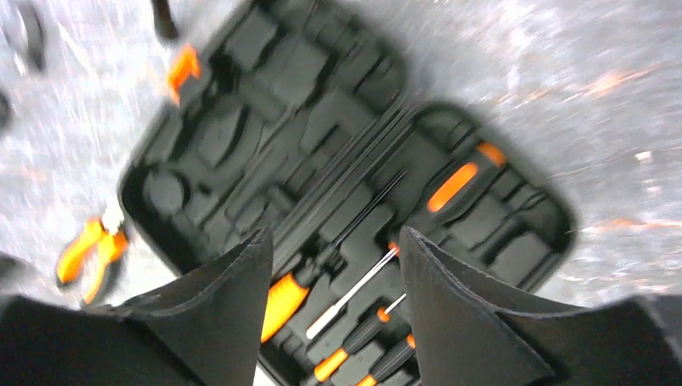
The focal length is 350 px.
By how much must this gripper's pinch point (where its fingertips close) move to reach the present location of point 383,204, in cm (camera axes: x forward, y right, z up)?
(10.7, 3.4, 1.0)

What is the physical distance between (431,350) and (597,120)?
9.33 inches

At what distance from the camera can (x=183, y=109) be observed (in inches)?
11.21

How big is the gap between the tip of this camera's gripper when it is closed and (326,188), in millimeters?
125

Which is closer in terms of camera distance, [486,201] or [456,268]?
[456,268]

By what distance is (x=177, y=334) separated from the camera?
0.197 feet

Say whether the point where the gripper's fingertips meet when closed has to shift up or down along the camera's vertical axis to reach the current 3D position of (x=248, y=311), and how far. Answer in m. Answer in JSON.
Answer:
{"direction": "down", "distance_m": 0.019}

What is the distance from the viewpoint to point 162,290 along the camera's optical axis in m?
0.081

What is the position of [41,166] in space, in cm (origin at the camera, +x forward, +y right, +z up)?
(36.4, -31.5, 3.0)

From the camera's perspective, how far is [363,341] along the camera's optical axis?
10.40 inches

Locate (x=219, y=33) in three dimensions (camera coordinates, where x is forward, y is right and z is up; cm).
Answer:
(28.2, -9.8, 13.2)

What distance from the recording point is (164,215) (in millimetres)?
314

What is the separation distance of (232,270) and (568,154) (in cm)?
25.5

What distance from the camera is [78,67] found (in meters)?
0.343

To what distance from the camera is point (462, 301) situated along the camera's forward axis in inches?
2.86

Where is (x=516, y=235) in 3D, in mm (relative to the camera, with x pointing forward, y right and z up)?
(241, 124, -28)

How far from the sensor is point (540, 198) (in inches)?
9.20

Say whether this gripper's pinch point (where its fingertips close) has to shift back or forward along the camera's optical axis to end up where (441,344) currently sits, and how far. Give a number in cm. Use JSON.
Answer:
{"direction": "back", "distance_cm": 6.2}

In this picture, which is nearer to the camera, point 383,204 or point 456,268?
point 456,268

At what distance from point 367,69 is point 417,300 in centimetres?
20.3

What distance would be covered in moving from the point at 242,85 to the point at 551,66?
0.233 meters

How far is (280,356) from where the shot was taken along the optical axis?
0.293m

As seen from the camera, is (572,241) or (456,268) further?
(572,241)

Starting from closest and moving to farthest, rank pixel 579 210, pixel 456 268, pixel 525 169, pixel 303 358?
1. pixel 456 268
2. pixel 525 169
3. pixel 579 210
4. pixel 303 358

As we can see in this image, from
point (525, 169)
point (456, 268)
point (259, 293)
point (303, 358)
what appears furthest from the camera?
point (303, 358)

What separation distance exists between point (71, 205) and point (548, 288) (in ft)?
1.478

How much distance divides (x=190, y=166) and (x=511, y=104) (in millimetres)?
265
